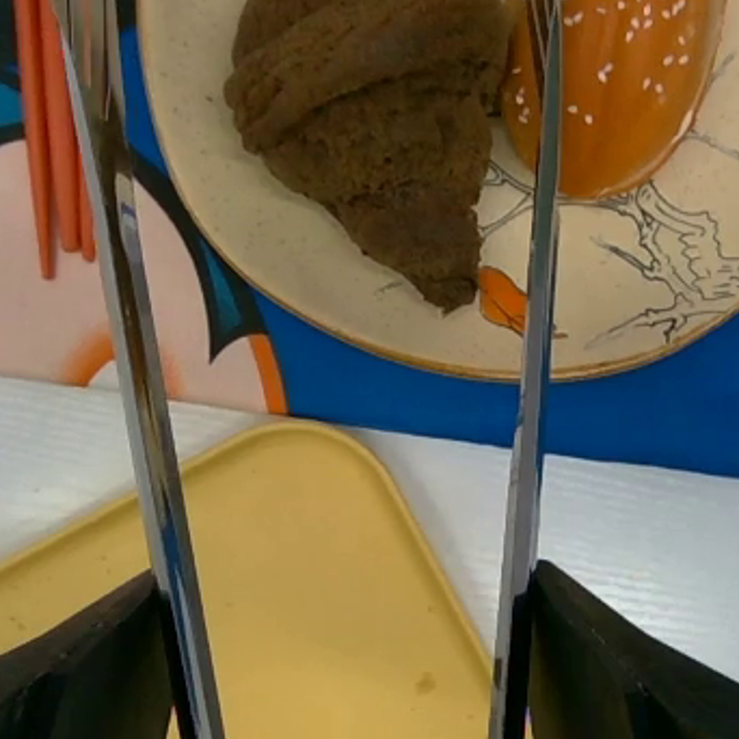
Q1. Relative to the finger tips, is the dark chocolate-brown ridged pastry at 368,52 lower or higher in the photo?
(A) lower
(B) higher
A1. (B)

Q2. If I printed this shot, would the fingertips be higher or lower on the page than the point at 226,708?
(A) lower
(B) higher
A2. (B)

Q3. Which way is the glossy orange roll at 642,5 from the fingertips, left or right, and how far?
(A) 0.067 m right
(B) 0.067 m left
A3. (A)

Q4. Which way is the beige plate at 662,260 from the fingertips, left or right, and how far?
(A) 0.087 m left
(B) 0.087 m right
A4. (B)

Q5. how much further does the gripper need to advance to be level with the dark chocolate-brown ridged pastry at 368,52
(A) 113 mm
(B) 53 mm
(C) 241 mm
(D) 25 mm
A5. (A)

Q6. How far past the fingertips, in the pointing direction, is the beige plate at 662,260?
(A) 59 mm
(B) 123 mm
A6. (B)

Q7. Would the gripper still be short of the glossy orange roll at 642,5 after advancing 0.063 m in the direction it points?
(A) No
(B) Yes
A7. (B)

